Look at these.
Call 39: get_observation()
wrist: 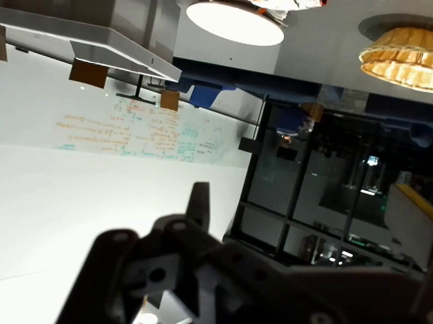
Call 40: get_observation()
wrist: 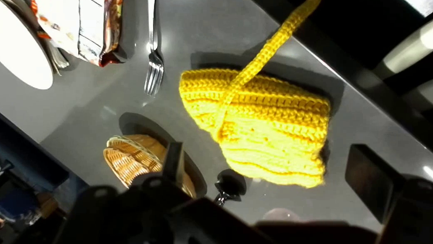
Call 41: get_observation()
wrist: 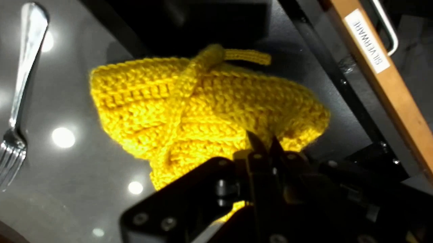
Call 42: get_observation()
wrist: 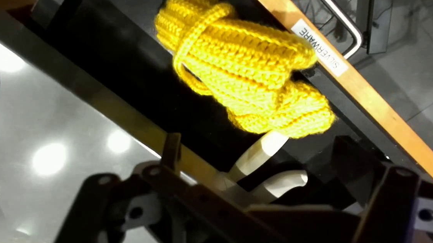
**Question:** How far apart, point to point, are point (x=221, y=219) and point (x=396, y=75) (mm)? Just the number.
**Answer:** 1318

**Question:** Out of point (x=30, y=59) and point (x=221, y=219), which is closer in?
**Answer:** point (x=221, y=219)

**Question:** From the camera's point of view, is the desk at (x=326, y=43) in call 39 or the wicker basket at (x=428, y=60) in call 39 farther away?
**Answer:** desk

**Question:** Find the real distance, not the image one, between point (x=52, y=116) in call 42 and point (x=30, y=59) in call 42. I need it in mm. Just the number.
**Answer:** 53

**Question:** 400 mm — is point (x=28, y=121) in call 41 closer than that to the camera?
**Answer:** Yes

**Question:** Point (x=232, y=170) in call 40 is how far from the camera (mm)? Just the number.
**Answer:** 537

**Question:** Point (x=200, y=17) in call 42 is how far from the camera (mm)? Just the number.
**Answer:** 245

